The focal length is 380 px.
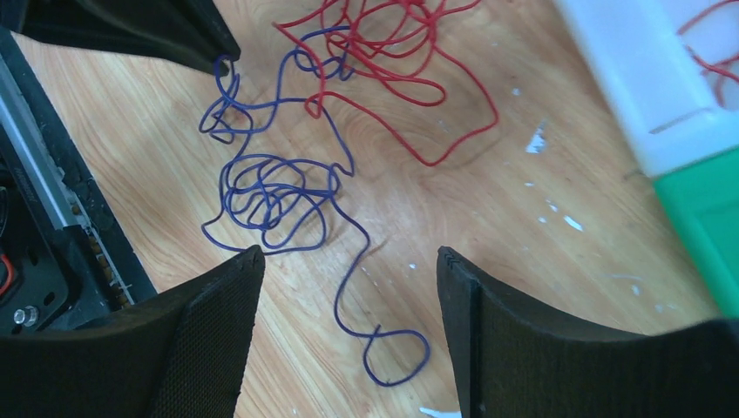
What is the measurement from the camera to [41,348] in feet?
0.152

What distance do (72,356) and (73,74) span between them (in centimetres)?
31.9

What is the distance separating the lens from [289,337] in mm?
208

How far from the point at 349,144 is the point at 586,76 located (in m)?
0.123

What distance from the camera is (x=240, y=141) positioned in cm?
23.2

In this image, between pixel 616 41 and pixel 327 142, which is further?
pixel 327 142

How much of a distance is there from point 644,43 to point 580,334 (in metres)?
0.130

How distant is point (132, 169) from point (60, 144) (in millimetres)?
103

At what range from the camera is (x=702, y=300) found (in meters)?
0.157

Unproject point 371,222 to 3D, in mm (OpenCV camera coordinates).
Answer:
(3, 8, 202)

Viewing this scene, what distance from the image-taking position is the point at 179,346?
8.1 cm

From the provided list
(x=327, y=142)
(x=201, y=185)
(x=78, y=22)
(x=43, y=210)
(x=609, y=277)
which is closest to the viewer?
(x=78, y=22)

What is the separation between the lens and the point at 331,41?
0.724ft

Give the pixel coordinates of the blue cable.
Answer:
(269, 195)

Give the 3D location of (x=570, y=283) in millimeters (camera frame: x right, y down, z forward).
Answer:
(94, 35, 172)

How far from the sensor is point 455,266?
119 millimetres

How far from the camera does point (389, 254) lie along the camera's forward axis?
198 millimetres

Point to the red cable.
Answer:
[392, 43]

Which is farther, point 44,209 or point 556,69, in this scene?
point 44,209
